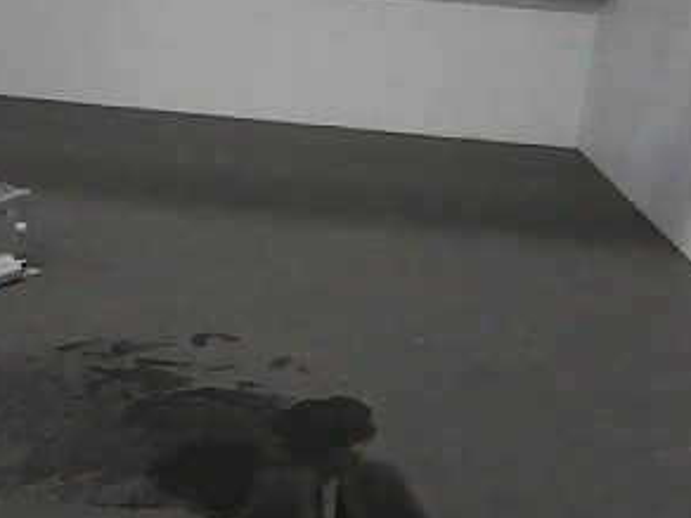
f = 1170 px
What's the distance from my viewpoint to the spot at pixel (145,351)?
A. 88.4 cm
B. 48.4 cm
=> B
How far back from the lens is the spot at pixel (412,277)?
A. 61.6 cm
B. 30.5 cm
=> A
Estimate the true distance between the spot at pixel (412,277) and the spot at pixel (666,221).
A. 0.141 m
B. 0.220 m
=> B
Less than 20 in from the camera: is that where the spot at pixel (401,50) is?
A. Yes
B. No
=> B
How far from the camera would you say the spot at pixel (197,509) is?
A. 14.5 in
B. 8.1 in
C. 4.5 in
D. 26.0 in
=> A
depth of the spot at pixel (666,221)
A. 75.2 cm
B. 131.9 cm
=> A
